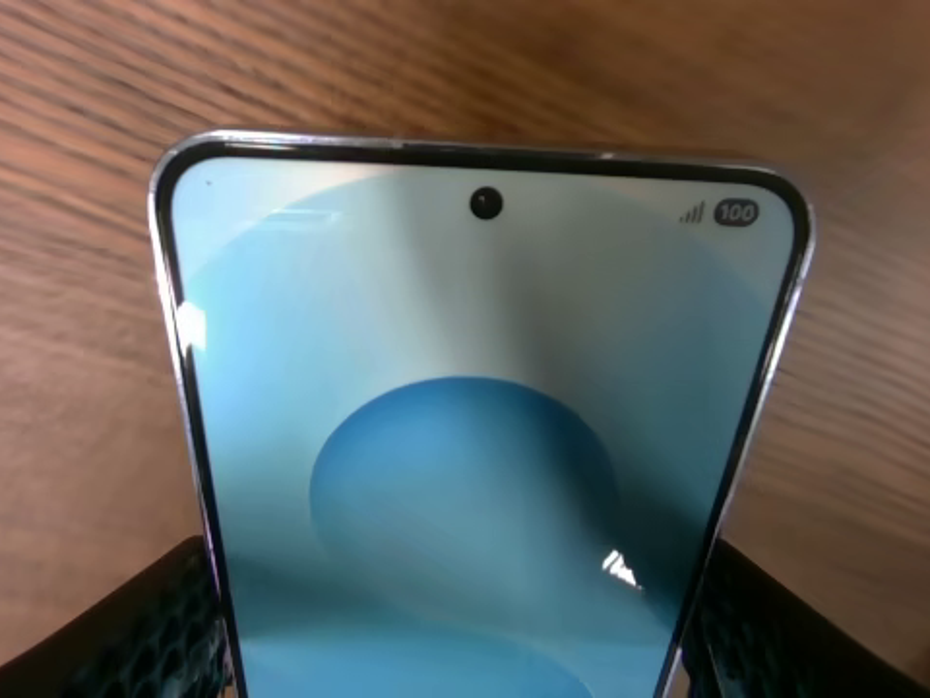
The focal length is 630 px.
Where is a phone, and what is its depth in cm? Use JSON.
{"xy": [479, 320], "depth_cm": 7.1}
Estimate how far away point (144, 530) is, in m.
0.123
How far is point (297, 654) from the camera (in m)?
0.092
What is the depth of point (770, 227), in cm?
6.7
